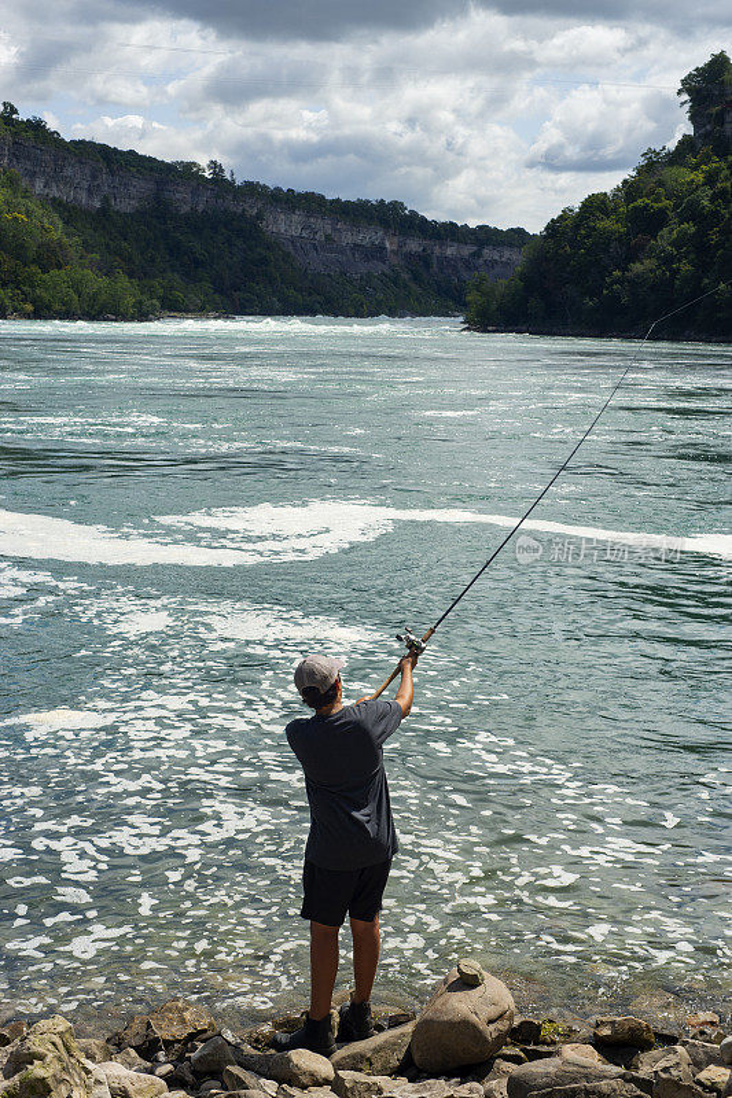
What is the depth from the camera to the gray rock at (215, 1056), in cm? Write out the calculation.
Edges: (193, 1074), (230, 1044)
Real size across the line of sight ≈ 17.5 cm
Size in pixels = √((230 − 193)² + (1074 − 1044)²) = 48 px
Focal length ≈ 1160 px
Depth = focal length × real size ÷ size in pixels = 1160 × 17.5 ÷ 48 = 422.9 cm
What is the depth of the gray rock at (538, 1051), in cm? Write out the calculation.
Edges: (524, 1054), (557, 1048)
Real size across the line of sight ≈ 13.1 cm
Size in pixels = √((557 − 524)² + (1054 − 1048)²) = 34 px
Depth = focal length × real size ÷ size in pixels = 1160 × 13.1 ÷ 34 = 446.9 cm
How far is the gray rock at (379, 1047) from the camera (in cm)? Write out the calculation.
Edges: (331, 1062), (412, 1033)
Real size across the line of sight ≈ 33.6 cm
Size in pixels = √((412 − 331)² + (1062 − 1033)²) = 86 px
Depth = focal length × real size ÷ size in pixels = 1160 × 33.6 ÷ 86 = 453.2 cm
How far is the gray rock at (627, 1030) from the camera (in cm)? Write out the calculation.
Edges: (593, 1030), (654, 1035)
Real size across the line of sight ≈ 23.9 cm
Size in pixels = √((654 − 593)² + (1035 − 1030)²) = 61 px
Depth = focal length × real size ÷ size in pixels = 1160 × 23.9 ÷ 61 = 454.5 cm
